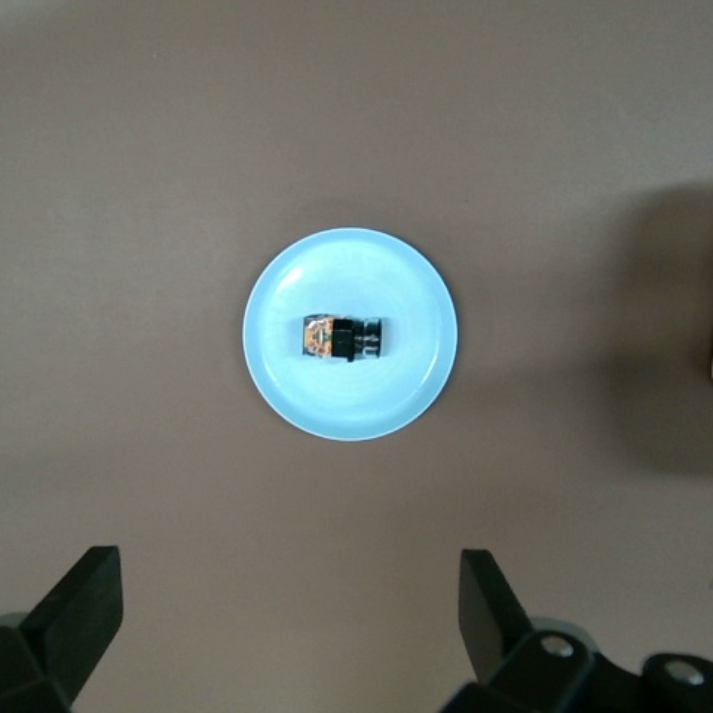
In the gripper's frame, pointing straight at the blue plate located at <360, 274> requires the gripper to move up.
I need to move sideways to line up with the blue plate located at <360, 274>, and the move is 0.039 m to the right.
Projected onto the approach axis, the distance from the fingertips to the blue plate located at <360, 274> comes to 0.348 m.
